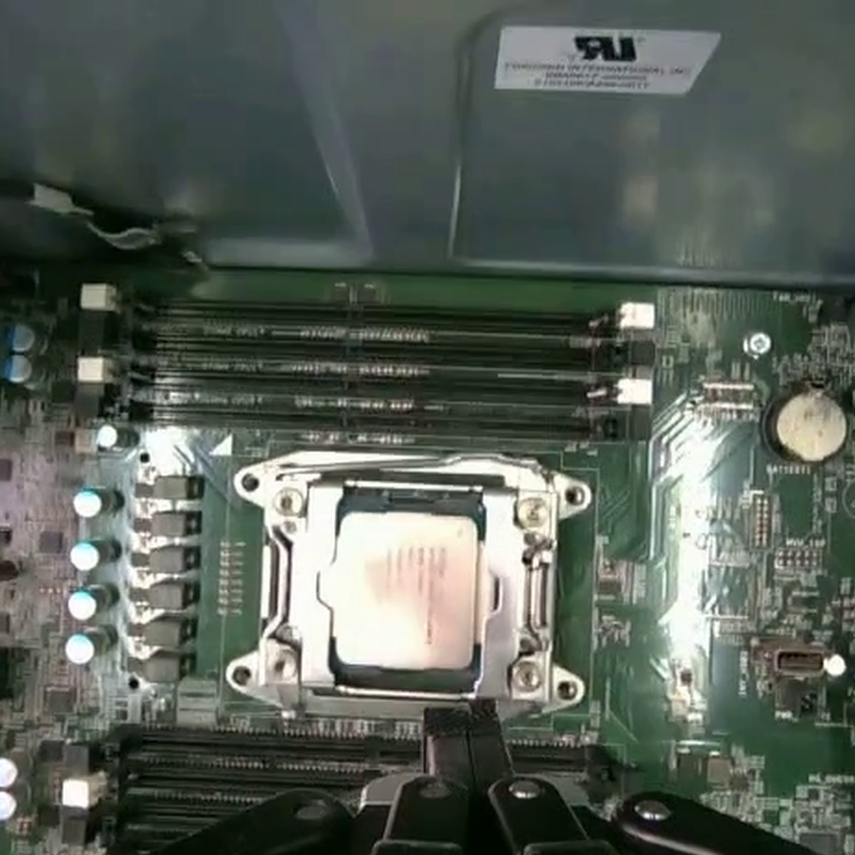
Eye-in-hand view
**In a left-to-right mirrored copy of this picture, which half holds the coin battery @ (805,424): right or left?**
left

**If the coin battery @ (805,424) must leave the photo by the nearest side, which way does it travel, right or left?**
right

